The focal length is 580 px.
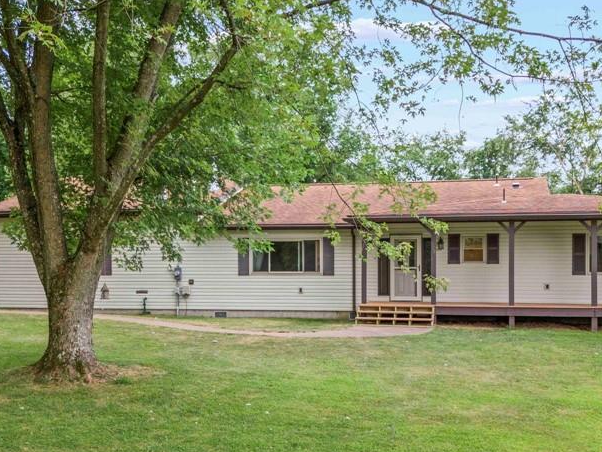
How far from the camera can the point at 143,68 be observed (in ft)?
24.7

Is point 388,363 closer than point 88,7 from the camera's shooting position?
No

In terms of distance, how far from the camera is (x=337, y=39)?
6.66 metres

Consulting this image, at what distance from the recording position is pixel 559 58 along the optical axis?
5963 mm

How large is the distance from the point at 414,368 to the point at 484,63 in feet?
14.6

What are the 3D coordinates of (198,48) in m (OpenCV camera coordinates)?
(-1.36, -2.36, 8.00)

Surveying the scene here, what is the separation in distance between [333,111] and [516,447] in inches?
187

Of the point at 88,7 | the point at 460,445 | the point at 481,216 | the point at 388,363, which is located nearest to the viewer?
the point at 460,445

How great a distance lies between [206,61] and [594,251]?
378 inches

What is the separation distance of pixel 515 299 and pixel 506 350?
4.72 meters

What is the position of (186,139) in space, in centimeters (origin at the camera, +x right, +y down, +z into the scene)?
(-157, -118, 820)

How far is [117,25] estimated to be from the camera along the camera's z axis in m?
7.96

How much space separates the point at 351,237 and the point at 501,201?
4036mm

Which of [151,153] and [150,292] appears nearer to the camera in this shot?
[151,153]

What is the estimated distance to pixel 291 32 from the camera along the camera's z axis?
446 centimetres

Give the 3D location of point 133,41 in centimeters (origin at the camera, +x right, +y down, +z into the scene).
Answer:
(-222, -244, 804)

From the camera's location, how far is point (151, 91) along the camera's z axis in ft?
24.7

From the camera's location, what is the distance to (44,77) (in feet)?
24.4

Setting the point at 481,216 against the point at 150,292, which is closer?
the point at 481,216

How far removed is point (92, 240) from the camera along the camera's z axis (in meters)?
7.28

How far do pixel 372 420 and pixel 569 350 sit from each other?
6.19 metres

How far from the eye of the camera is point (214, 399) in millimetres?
6439

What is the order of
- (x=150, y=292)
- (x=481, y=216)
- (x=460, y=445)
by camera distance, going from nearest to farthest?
(x=460, y=445)
(x=481, y=216)
(x=150, y=292)
